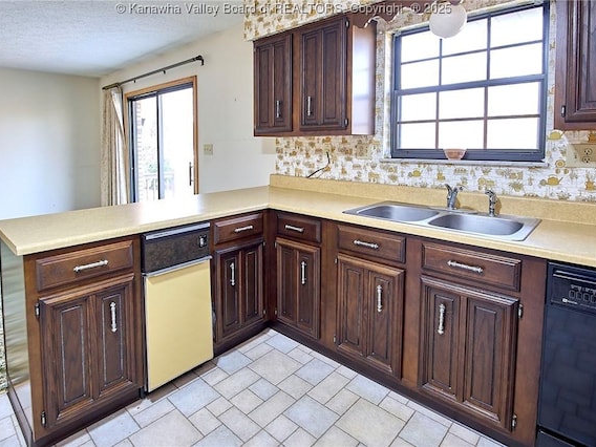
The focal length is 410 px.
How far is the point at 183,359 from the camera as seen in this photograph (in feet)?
6.97

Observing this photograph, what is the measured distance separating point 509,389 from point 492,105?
1480mm

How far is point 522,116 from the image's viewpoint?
2.20 meters

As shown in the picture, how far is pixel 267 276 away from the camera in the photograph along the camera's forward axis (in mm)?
2627

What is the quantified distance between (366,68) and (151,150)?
12.5 ft

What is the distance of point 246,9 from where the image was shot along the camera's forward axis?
3.03 m

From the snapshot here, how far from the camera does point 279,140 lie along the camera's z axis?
335 cm

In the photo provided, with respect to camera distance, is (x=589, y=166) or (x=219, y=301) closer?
(x=589, y=166)

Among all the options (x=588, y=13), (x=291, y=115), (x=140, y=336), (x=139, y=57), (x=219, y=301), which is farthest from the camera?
(x=139, y=57)

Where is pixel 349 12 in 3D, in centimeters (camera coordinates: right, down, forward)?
(30, -124, 241)

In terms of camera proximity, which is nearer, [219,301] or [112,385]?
[112,385]

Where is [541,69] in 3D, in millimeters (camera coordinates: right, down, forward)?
(1219, -770, 2097)

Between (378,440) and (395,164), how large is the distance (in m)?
1.59

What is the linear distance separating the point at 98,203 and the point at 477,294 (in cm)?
641

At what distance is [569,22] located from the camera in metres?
1.64

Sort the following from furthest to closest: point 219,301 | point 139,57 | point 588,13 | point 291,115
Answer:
point 139,57, point 291,115, point 219,301, point 588,13

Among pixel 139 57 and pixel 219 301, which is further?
pixel 139 57

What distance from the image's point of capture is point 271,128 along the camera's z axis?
116 inches

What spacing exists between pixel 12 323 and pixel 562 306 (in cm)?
227

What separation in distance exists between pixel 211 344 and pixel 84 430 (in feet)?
2.34

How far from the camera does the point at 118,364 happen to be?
1.86 m

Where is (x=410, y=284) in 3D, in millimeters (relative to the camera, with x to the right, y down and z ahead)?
(535, 292, 1971)

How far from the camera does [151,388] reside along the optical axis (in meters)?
2.00
